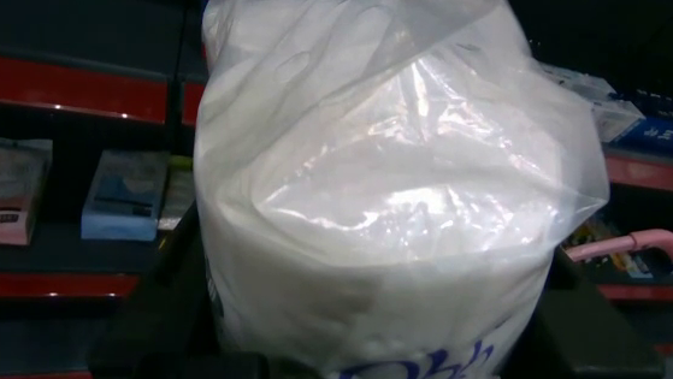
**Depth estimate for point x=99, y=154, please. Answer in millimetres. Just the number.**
733

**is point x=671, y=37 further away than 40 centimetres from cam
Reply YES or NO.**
YES

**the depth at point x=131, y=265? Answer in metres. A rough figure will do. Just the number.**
0.66

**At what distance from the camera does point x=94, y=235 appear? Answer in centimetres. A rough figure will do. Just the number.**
65

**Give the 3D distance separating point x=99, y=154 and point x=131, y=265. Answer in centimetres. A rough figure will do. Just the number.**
23

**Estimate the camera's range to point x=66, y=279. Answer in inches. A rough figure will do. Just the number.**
24

